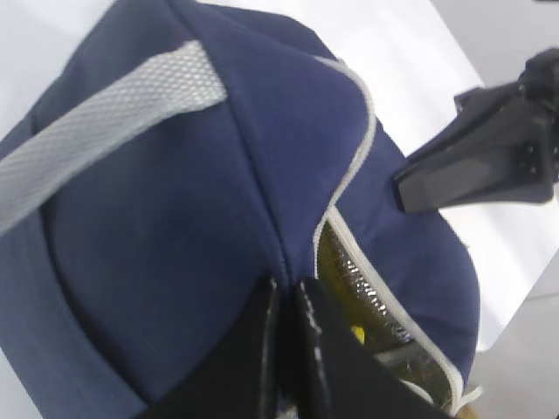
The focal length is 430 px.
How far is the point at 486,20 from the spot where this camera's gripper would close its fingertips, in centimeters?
71.0

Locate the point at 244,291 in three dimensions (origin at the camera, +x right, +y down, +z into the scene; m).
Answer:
(-0.009, 0.024, 0.108)

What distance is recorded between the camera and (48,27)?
361mm

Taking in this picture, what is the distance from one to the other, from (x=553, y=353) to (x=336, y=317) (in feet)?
3.191

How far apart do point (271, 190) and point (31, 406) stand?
23.3 centimetres

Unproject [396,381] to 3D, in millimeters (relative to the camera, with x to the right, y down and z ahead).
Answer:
(19, 30, 71)

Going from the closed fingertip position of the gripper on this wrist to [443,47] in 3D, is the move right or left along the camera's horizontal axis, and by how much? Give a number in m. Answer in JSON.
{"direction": "right", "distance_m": 0.299}

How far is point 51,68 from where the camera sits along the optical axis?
34.6 centimetres

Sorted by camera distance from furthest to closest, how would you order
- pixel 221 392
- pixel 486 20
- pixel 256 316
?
pixel 486 20 → pixel 256 316 → pixel 221 392

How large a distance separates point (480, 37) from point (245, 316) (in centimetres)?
73.8

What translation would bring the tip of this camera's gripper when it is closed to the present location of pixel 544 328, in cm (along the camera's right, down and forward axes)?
(51.5, 22.8, 72.5)

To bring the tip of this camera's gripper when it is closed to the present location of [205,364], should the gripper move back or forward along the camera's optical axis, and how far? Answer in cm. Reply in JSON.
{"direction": "back", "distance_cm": 4.5}

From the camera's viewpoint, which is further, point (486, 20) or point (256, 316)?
point (486, 20)

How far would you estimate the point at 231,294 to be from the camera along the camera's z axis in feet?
0.364

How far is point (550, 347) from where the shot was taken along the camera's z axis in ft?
2.806

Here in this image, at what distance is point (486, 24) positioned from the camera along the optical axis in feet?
2.228

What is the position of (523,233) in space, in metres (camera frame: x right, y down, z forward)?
(0.413, 0.065, 0.734)

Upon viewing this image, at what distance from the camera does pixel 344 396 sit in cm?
6.6

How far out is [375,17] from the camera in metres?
0.687

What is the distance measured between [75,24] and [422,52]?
55.9 centimetres

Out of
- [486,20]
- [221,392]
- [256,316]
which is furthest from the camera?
[486,20]

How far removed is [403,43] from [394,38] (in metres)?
0.025

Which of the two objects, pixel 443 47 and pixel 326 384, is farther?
pixel 443 47

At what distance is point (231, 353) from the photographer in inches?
3.11

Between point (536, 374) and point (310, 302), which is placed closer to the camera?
point (310, 302)

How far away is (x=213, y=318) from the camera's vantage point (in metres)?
0.116
